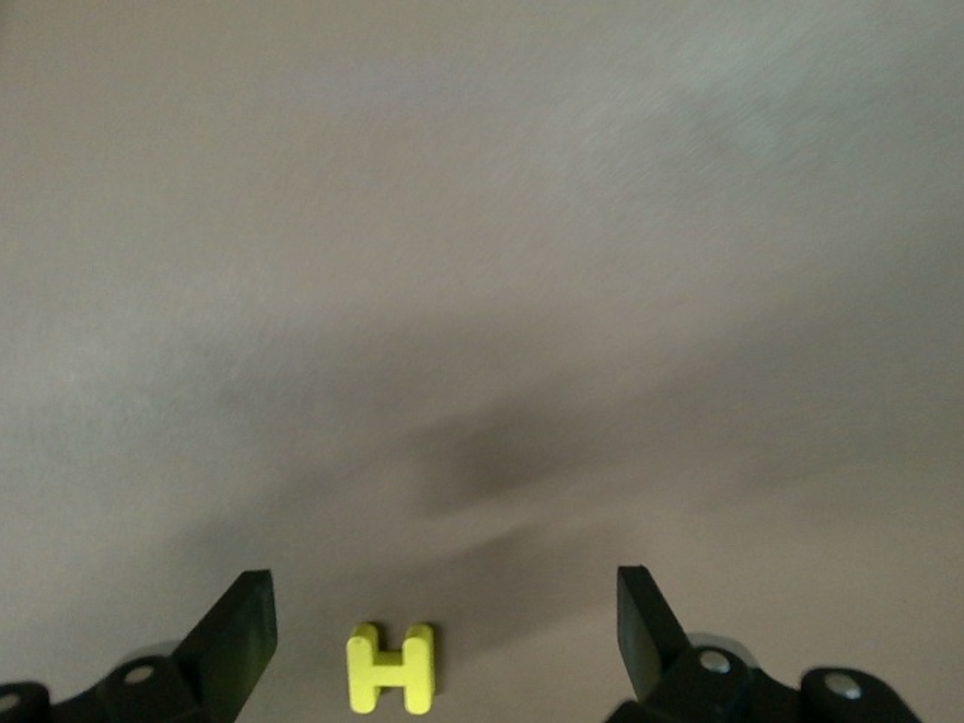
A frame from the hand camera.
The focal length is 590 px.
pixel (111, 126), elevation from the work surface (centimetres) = 0.0
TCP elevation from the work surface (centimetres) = 4.2
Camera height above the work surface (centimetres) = 19.2
